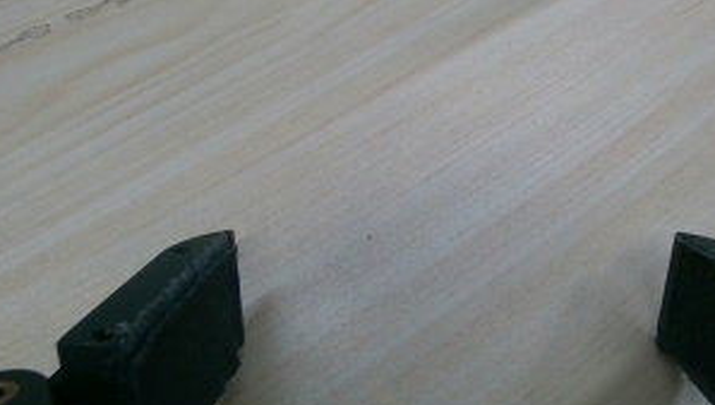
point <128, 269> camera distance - 117 millimeters
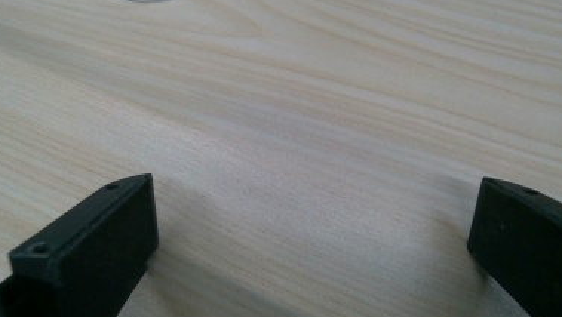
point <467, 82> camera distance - 125 millimeters
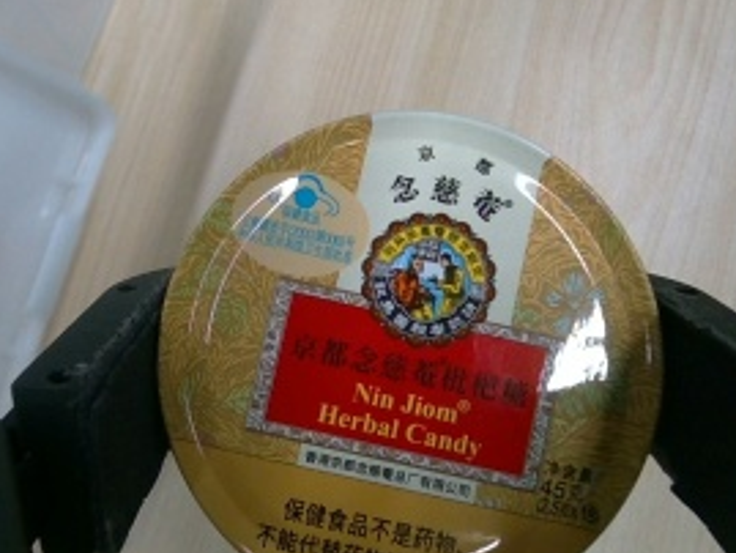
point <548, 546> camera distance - 79 millimeters
